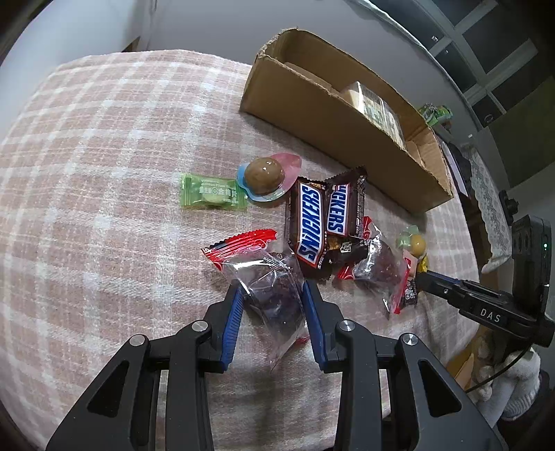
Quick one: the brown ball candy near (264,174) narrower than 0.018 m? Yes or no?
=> no
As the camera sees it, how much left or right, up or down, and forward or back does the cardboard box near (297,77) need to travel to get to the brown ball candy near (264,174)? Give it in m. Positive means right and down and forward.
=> [-0.02, 0.08, 0.01]
